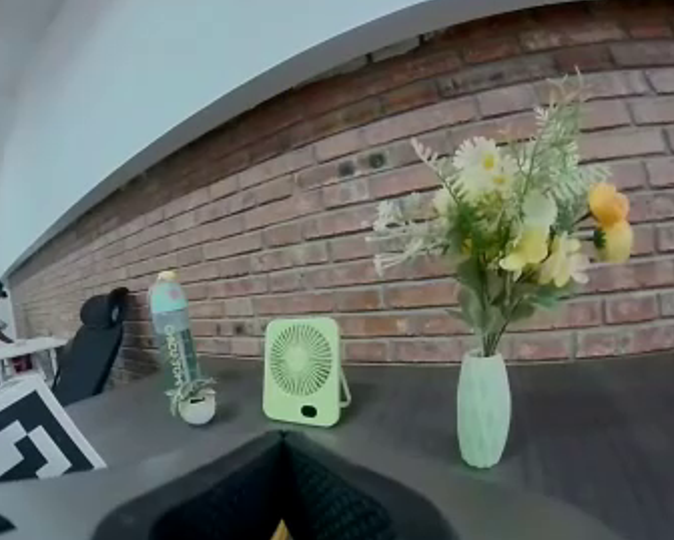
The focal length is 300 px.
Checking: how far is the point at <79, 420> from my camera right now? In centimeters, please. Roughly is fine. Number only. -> 43
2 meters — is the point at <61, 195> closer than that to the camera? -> yes
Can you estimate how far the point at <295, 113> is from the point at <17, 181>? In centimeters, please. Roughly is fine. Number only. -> 251
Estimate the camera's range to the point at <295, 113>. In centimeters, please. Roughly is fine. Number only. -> 70
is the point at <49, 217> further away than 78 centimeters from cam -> yes
